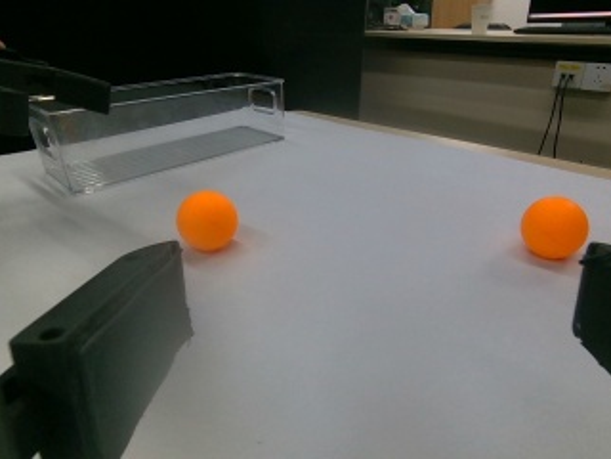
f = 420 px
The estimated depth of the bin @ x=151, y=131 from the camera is 41.1 cm.
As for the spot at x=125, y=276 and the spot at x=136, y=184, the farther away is the spot at x=136, y=184.
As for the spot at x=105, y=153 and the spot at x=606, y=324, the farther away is the spot at x=105, y=153.
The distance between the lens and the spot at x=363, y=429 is 16.2 cm.
